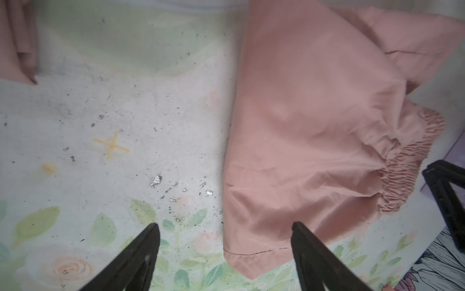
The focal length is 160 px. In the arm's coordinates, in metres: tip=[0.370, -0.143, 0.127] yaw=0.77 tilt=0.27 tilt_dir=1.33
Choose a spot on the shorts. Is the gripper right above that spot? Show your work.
Shorts: pixel (314, 126)
Where the gripper would land: (203, 154)
Offset right in the picture ≈ 0.106 m
Offset up in the picture ≈ 0.039 m
Picture right, in the arm's axes = (cos(yaw), sin(yaw)) = (cos(0.77), sin(0.77)) = (0.718, 0.696)
Picture up, in the arm's axes = (-sin(yaw), cos(yaw)) = (-0.696, 0.718)
Move = offset right * picture right + offset up * picture up = 0.106 * (0.718, 0.696) + 0.039 * (-0.696, 0.718) = (0.049, 0.102) m
Target = tip + move = (0.370, -0.143) + (0.049, 0.102) = (0.419, -0.041) m
Length of the move = sqrt(0.049^2 + 0.102^2) = 0.113 m
Lined up (within 0.02 m)? 0.113 >= 0.02, so no
